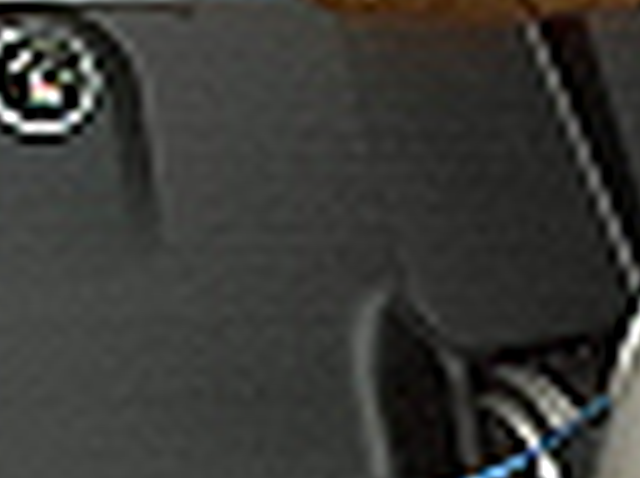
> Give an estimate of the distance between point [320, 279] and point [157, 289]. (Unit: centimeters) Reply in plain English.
The distance from point [320, 279] to point [157, 289] is 8.2 cm.
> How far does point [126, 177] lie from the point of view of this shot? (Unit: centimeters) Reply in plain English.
The distance between the lens and point [126, 177] is 47.8 cm.
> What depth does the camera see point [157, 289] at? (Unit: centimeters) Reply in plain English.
Point [157, 289] sits 46.5 cm from the camera.
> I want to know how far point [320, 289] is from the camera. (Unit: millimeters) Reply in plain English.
The range from the camera to point [320, 289] is 486 mm.
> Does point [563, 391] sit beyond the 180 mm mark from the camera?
Yes
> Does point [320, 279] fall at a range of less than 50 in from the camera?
Yes
